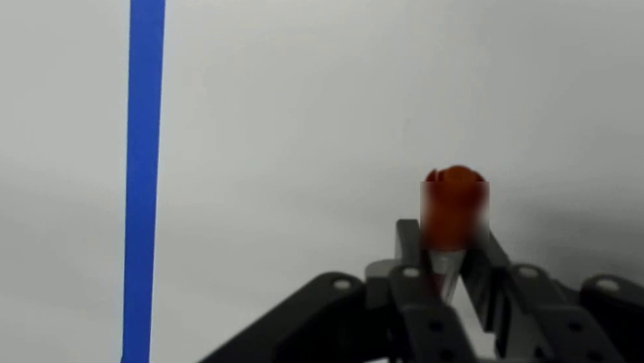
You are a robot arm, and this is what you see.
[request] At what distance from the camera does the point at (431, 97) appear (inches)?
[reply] 10.7
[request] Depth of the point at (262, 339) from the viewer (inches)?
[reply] 3.9
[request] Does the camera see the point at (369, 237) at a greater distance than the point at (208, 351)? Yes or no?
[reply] No.
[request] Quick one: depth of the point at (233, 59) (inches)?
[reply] 11.6
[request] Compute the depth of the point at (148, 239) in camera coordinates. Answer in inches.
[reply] 13.9
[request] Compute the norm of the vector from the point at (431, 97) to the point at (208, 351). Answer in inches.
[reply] 10.0
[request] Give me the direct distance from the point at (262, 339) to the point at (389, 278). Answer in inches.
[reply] 1.5
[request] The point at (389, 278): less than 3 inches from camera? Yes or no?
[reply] No.
